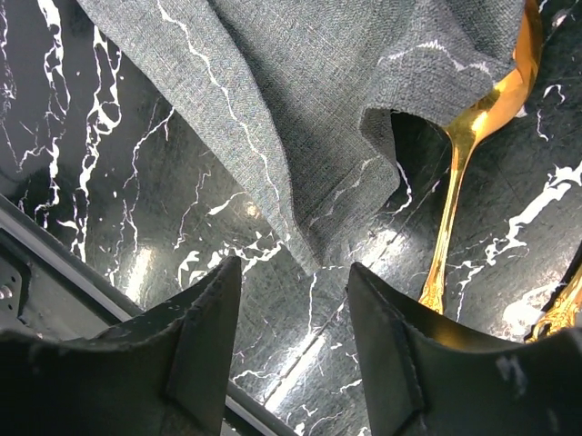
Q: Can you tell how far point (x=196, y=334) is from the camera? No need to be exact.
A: 9 centimetres or so.
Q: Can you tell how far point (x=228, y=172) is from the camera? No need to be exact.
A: 22 centimetres or so.
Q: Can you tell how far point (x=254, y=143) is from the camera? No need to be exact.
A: 19 centimetres or so.
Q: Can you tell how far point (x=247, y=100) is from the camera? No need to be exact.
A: 18 centimetres or so.
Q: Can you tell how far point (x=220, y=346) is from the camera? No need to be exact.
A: 11 centimetres or so.
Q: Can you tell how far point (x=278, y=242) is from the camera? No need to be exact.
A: 22 centimetres or so.
